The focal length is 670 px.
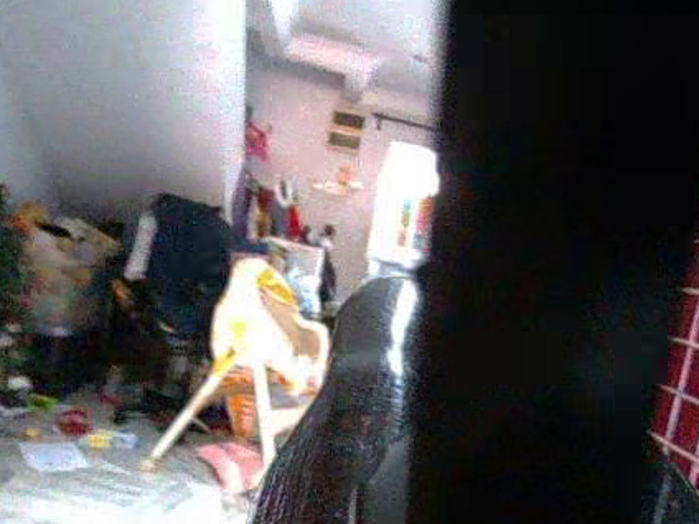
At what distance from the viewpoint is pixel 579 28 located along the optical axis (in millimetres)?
55

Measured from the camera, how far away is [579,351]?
56mm

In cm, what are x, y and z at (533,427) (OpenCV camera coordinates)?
(1.6, 1.4, 5.7)

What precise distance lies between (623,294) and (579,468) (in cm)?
1.6

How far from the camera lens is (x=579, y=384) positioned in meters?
0.057

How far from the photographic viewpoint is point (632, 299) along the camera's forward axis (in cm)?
5.6

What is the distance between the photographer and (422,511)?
62mm

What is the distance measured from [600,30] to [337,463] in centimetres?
4.9

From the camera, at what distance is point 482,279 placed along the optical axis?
0.188 ft

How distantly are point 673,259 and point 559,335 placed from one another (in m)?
0.012

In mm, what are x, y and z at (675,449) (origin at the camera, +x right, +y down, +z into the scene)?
(305, 175, 598)

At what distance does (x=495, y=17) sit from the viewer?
0.056 metres

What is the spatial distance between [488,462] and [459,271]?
1.7cm

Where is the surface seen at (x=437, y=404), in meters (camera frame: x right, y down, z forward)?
(0.008, 0.013, 0.060)

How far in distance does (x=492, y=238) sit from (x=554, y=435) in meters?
0.018

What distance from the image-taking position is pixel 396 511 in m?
0.064

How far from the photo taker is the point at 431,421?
60 millimetres
